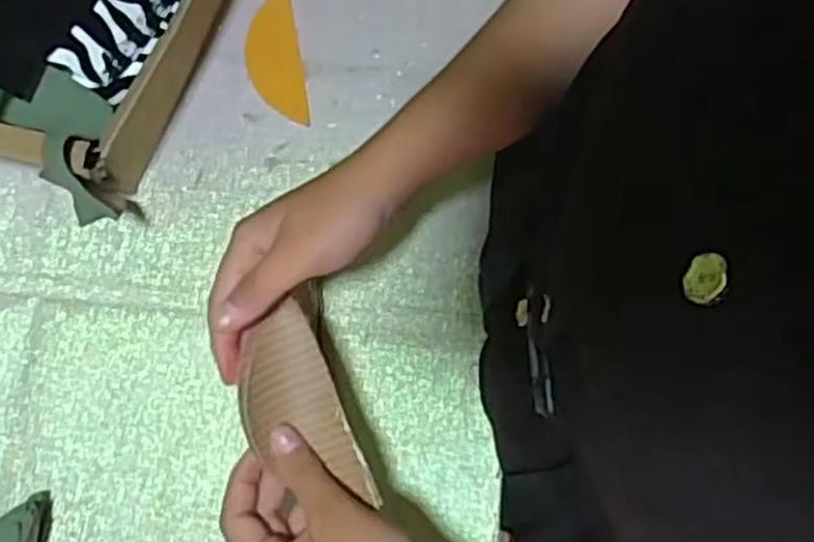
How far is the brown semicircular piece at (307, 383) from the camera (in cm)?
41.8
